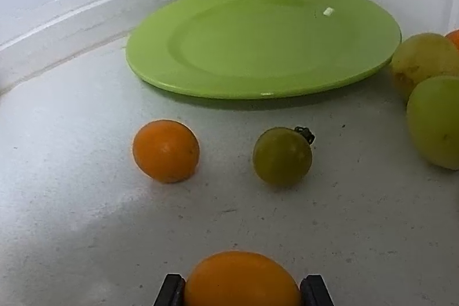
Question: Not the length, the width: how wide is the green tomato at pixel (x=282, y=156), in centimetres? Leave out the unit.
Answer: 3

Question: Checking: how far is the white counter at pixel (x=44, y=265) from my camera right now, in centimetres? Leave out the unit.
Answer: 16

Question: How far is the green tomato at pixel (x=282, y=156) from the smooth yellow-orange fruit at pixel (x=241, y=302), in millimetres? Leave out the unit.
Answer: 81

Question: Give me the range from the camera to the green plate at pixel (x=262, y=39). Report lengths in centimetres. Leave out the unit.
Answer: 27

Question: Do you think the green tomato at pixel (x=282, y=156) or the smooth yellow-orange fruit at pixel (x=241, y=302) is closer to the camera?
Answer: smooth yellow-orange fruit

